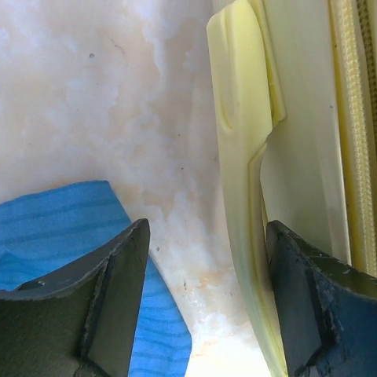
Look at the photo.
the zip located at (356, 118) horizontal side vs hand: right
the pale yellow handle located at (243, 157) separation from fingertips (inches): 1.9
